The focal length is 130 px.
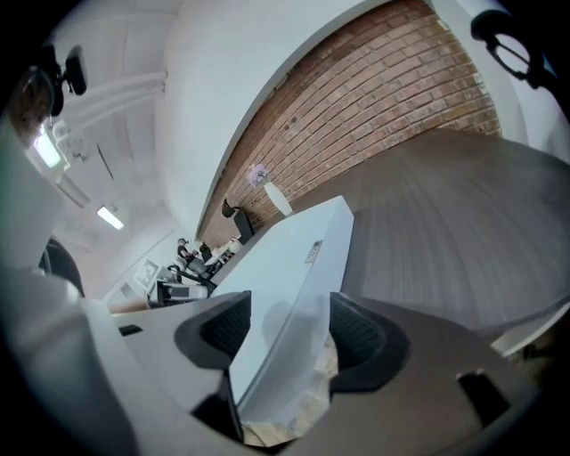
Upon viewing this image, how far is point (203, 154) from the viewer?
45.19 inches

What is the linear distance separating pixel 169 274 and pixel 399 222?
1.568 feet

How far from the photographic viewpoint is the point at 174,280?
0.26 metres

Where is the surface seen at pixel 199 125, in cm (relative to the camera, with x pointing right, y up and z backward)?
(-78.8, 93.6, -93.4)

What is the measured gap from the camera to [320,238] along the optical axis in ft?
0.46

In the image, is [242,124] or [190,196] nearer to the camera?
[242,124]

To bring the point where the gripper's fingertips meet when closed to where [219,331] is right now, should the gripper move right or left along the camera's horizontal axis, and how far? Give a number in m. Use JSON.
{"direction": "left", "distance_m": 0.028}

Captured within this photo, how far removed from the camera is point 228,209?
147.0cm

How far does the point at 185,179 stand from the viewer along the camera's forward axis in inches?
66.64

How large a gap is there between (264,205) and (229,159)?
23.26 inches

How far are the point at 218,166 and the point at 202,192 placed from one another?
0.66 metres

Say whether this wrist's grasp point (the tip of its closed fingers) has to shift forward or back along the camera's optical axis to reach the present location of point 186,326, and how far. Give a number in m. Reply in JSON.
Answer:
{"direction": "back", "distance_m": 0.064}

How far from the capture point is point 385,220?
0.21 m

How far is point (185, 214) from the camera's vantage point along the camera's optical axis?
2660 mm

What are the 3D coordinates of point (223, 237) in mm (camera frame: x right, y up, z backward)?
(-1238, -203, -2509)

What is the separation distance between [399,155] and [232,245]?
4.995 ft

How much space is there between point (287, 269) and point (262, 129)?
3.492ft

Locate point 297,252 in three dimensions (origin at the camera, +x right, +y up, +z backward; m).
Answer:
(0.012, -0.028, -0.144)

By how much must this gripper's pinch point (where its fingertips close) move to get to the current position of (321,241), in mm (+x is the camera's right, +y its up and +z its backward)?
(43, 38, -30)

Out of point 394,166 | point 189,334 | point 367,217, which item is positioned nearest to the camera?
point 189,334

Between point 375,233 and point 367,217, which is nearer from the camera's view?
point 375,233

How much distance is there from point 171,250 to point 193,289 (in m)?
4.82

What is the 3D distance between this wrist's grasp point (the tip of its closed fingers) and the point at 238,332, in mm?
45

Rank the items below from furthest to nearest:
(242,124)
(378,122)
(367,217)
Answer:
(242,124) > (378,122) > (367,217)

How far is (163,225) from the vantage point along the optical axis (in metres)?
3.47

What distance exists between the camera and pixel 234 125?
2.586ft

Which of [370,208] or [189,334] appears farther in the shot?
[370,208]
